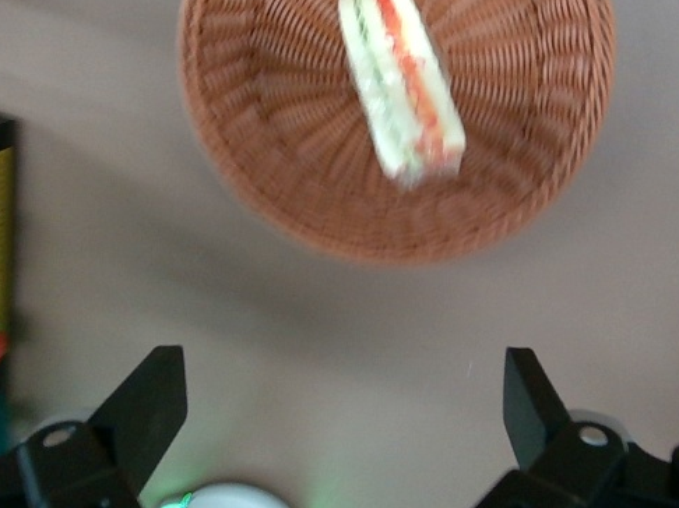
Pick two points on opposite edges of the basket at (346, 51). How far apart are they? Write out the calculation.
Physical size ≈ 28.8 cm
Edge pixels: (182, 51), (614, 51)
Apparent size = 614 − 182 = 432 px
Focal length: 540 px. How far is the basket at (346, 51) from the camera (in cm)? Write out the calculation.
Depth = focal length × physical size ÷ apparent size = 540 × 28.8 ÷ 432 = 36.0 cm
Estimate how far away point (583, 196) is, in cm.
44.2
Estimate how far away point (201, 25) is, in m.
0.366
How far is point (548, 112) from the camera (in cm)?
39.6
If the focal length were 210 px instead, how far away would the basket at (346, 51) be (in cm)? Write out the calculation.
Depth = focal length × physical size ÷ apparent size = 210 × 28.8 ÷ 432 = 14.0 cm
